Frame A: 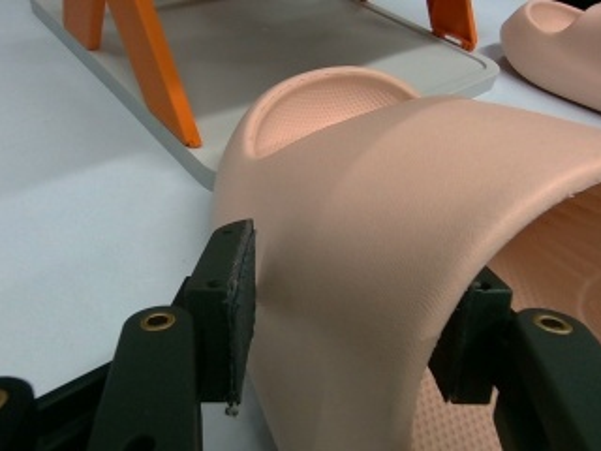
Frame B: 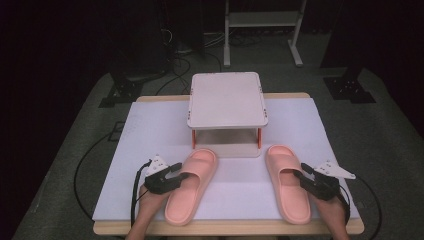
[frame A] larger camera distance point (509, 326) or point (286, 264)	point (286, 264)
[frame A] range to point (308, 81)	6.5 inches
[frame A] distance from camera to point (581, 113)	11.1 inches
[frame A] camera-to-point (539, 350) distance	2.4 inches
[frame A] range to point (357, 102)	6.8 inches
